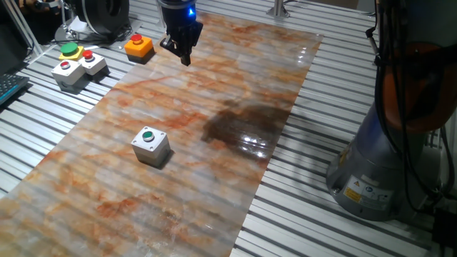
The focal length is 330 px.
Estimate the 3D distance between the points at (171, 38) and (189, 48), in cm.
7.1
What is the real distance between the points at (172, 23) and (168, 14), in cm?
2.1
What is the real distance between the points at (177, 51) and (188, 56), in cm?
5.7
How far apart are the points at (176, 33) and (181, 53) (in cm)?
5.8
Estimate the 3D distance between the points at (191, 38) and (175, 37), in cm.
5.2
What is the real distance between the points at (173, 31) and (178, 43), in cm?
5.4
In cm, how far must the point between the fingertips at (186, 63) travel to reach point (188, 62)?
1.4
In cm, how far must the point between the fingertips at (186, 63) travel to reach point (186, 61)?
2.2
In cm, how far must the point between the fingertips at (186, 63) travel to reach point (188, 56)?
2.3
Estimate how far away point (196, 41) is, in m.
0.815
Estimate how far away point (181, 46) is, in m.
0.784
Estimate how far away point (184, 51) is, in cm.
79.6
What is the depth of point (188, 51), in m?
0.818
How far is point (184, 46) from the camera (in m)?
0.780
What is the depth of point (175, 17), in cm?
70.6
